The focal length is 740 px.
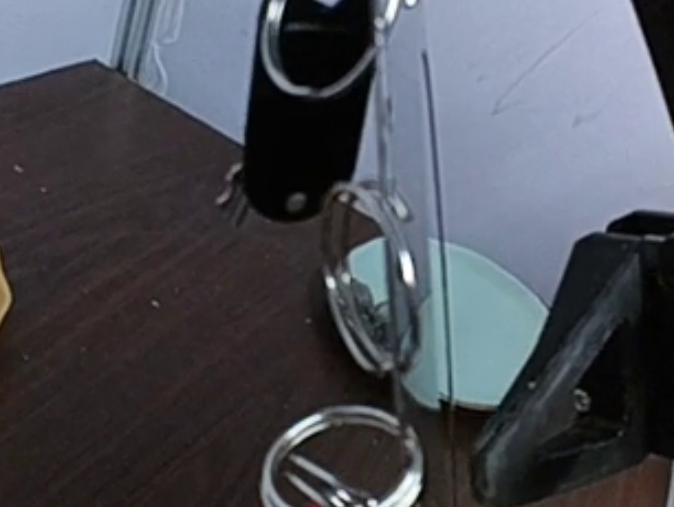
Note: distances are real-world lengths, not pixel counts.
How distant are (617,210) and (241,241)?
0.334 meters

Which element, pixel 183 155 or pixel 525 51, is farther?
pixel 183 155

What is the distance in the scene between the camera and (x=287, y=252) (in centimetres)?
60.6

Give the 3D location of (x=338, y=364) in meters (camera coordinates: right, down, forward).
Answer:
(0.000, 0.078, 0.518)

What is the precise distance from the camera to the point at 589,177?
639mm

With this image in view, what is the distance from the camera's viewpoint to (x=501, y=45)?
63.3cm

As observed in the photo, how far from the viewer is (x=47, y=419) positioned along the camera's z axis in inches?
15.75

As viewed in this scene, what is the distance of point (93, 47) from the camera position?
0.777 meters

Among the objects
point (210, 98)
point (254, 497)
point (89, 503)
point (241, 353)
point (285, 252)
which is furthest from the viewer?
point (210, 98)

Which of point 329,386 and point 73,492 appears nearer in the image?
point 73,492

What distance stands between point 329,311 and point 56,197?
23.7 cm

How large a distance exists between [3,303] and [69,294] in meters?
0.063

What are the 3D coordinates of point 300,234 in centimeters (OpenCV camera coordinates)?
(-3.1, -1.6, 63.5)

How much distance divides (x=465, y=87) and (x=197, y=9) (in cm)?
31.7

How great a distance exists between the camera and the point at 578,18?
1.935 feet

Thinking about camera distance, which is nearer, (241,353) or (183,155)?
(241,353)

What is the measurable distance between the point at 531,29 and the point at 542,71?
39 millimetres

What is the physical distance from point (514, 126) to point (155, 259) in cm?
33.9

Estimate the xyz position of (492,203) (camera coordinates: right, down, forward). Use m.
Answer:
(0.148, -0.047, 0.694)

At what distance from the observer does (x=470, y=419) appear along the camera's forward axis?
1.666 feet

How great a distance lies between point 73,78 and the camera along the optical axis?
0.738 metres

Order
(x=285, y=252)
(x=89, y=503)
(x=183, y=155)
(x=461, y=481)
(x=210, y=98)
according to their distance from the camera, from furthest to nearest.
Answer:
(x=210, y=98)
(x=183, y=155)
(x=285, y=252)
(x=461, y=481)
(x=89, y=503)

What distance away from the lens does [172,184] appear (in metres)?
0.636
